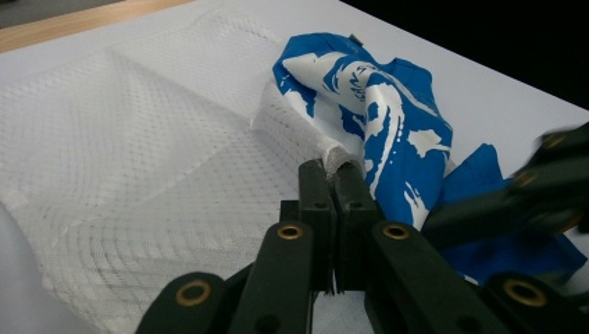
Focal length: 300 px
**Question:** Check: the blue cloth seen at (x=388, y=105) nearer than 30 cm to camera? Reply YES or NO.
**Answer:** YES

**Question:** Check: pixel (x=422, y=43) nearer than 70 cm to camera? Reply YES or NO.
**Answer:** YES

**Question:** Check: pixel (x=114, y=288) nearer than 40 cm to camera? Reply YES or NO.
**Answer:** YES

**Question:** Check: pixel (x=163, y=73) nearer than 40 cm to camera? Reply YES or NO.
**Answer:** YES

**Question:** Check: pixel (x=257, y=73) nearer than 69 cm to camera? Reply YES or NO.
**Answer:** YES

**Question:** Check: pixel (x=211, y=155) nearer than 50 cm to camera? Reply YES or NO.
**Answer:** YES

